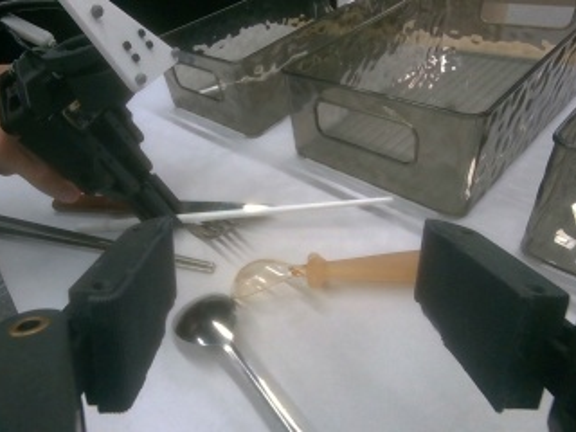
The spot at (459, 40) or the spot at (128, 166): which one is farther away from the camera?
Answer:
The spot at (459, 40)
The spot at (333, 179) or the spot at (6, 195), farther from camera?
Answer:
The spot at (6, 195)
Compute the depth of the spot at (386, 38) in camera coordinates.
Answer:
38.0 centimeters
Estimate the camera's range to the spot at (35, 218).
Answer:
33.2 centimeters
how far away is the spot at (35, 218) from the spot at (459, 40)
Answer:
47.4 centimeters
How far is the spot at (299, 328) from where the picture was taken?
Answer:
22.0 centimeters
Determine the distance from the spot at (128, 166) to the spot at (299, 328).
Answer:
16.2 centimeters
